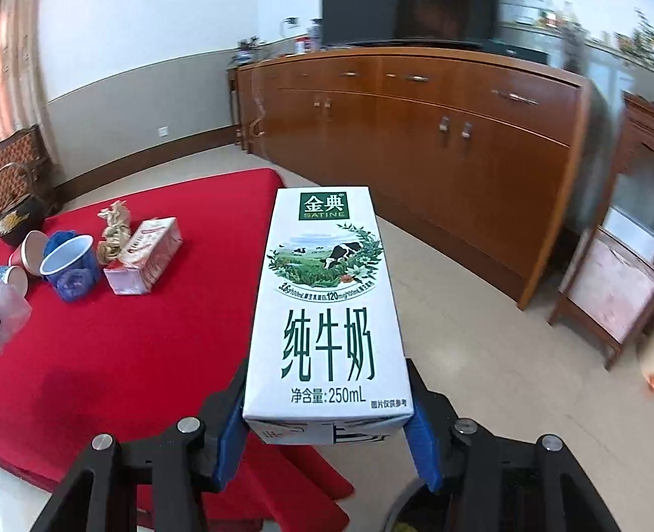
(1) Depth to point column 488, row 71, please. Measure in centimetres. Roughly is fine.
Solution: Roughly 69 cm from the viewpoint.
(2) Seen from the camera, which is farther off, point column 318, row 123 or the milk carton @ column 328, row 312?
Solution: Point column 318, row 123 is further.
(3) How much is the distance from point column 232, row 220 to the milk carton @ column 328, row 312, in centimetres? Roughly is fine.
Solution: Straight line: 34 cm.
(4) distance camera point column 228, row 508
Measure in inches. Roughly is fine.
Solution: About 12 in from the camera.
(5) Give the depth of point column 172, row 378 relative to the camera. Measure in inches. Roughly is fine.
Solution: Its depth is about 8 in.
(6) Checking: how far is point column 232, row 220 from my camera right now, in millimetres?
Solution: The depth is 411 mm.
